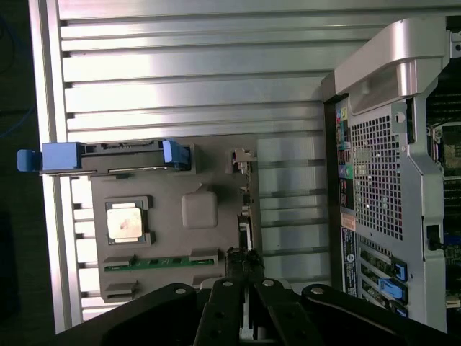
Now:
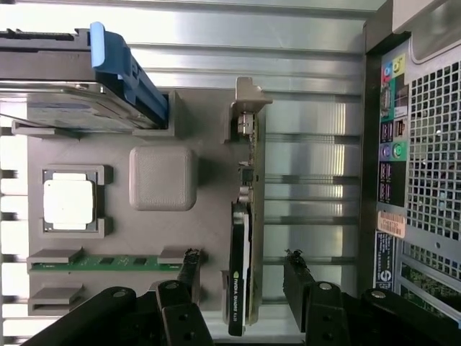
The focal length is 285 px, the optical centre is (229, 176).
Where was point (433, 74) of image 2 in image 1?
[363, 124]
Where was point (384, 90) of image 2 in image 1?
[337, 128]
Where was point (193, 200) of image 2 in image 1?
[216, 220]
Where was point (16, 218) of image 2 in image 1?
[84, 237]
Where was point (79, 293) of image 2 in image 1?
[136, 286]
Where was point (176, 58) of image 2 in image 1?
[191, 114]
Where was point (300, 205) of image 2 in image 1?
[286, 212]
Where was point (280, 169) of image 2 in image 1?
[270, 187]
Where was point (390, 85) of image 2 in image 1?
[341, 125]
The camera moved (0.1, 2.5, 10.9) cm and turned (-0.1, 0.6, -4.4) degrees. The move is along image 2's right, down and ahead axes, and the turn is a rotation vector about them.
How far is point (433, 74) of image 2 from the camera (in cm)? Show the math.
In image 1: (363, 124)
Lens distortion: small
With the camera's turn undone = (363, 124) rotated by (0.1, -0.6, 4.4) degrees = (363, 134)
Disparity in x = 363 - 433 = -70 px
Pixels from centre = 363 - 229 = 134 px
Depth = (focal length · move right - pixels from centre · move ahead) / disparity = (285 · 0.1 - 134 · 10.9) / (-70) = (28.5 - 1460.6) / (-70) = -1432.1 / (-70) = 20.5 cm
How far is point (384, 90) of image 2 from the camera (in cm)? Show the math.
In image 1: (337, 128)
Lens distortion: small
With the camera's turn undone = (337, 128) rotated by (0.1, -0.6, 4.4) degrees = (337, 136)
Disparity in x = 337 - 384 = -47 px
Pixels from centre = 337 - 229 = 108 px
Depth = (focal length · move right - pixels from centre · move ahead) / disparity = (285 · 0.1 - 108 · 10.9) / (-47) = (28.5 - 1177.2) / (-47) = -1148.7 / (-47) = 24.4 cm
